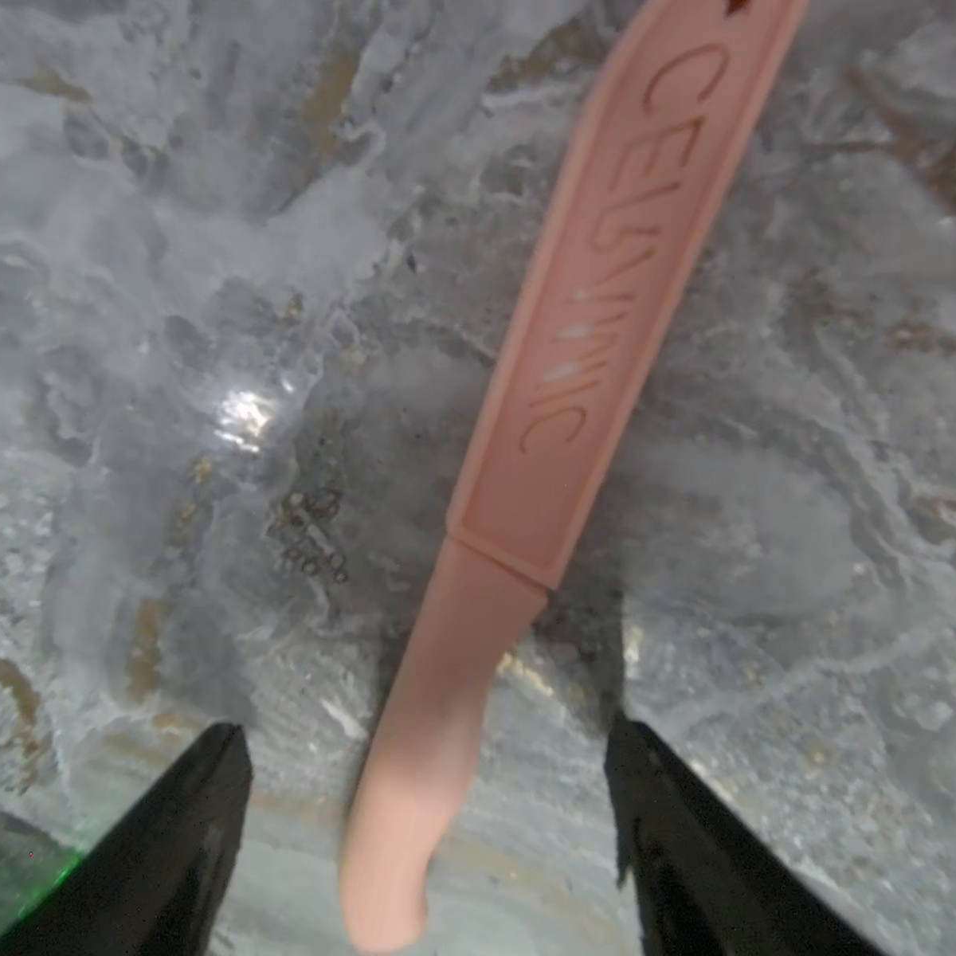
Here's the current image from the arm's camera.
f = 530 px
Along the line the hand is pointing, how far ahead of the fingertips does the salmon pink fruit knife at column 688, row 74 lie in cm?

1.3 centimeters

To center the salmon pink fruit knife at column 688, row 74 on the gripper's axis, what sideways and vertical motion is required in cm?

right 3.1 centimeters, up 9.7 centimeters

